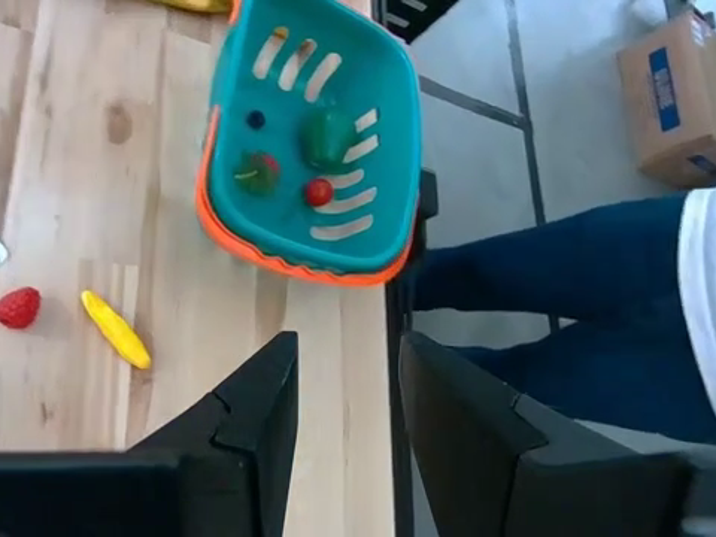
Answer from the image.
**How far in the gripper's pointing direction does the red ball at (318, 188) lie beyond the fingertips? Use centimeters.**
33.3 centimeters along the approach axis.

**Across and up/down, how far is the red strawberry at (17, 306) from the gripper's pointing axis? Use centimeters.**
The gripper should go 19.4 centimeters to the left and 6.6 centimeters down.

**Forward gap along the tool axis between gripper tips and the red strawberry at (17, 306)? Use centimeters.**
About 17.5 centimeters.

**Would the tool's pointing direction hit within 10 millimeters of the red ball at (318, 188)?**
no

